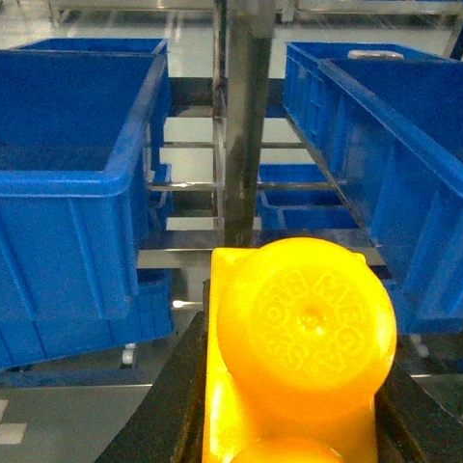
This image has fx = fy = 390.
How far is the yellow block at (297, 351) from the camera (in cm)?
6.7
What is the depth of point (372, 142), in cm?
50.8
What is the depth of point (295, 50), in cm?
94.6
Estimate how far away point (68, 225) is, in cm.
31.5
